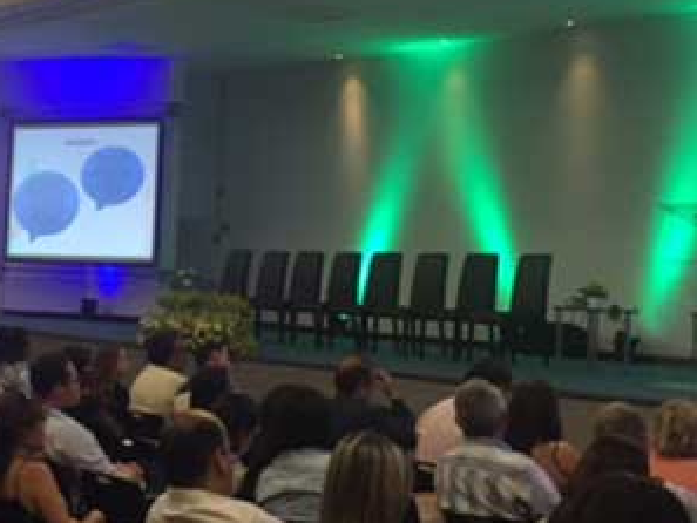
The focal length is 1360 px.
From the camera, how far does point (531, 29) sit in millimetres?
12980

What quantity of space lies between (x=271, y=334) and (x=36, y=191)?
3345mm

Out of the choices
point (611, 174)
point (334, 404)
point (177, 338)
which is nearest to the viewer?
point (334, 404)

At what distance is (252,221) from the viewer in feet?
52.3

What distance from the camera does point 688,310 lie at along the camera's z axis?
40.2ft

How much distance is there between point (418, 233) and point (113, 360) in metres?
7.40

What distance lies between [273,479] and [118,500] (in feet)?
2.37

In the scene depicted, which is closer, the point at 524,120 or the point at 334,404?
the point at 334,404

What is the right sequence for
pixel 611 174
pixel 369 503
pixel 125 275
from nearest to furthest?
pixel 369 503 < pixel 611 174 < pixel 125 275

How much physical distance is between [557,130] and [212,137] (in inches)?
189

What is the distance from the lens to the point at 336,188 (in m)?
15.0

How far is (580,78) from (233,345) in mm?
5305

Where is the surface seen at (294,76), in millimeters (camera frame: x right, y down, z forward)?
(-622, -2099, 15478)

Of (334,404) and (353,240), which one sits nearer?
(334,404)

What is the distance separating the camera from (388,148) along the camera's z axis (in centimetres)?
1453

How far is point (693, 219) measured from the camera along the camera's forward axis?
11492mm

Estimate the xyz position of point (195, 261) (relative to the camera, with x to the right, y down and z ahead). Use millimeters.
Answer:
(-1829, -1, 16207)

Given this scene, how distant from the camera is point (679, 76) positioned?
40.5 ft

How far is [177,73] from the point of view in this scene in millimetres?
15083

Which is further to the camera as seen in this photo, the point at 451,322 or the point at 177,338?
the point at 451,322

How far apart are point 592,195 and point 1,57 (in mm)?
6300

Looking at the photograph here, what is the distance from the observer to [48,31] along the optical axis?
12527 millimetres

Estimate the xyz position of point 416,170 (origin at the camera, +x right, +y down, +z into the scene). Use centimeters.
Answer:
(68, -94, 1426)
